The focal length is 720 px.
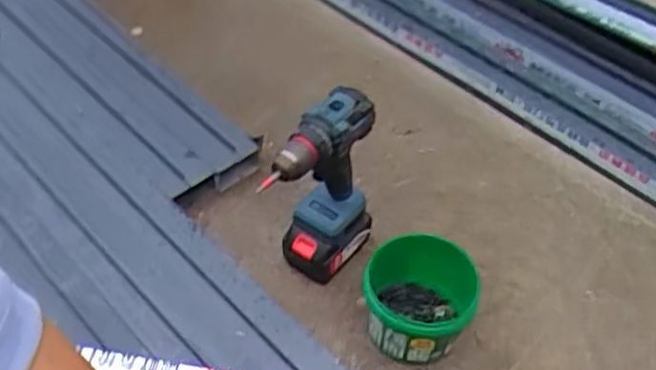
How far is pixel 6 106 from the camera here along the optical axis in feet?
3.415

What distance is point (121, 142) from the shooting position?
3.396 ft

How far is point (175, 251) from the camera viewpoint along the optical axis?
2.995 feet

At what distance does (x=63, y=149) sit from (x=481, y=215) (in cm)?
60.2

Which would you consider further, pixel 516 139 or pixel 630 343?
pixel 516 139

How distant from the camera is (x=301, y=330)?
85.6 cm

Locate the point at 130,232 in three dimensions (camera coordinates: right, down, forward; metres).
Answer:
(-0.259, 0.062, 0.935)

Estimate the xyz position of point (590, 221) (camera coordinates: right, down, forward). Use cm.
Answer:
(38.4, 5.4, 105.1)

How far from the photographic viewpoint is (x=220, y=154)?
104.1 centimetres

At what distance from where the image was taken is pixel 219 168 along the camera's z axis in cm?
102.0

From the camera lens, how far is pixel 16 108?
1.044 m

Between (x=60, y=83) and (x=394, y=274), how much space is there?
591 mm

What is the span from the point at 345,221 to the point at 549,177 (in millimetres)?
357

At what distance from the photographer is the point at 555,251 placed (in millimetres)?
1050

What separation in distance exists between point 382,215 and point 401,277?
15.2 cm

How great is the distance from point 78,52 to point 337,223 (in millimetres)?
522

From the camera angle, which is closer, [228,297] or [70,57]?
[228,297]

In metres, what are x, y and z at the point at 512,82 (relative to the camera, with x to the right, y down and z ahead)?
(0.276, -0.153, 1.073)

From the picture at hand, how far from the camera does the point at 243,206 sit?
3.394 feet

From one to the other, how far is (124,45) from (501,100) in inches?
24.35

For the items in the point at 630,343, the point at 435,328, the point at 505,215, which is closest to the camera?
the point at 435,328

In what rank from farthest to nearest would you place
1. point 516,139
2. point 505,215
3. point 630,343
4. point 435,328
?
1. point 516,139
2. point 505,215
3. point 630,343
4. point 435,328

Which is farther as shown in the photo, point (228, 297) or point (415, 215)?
point (415, 215)
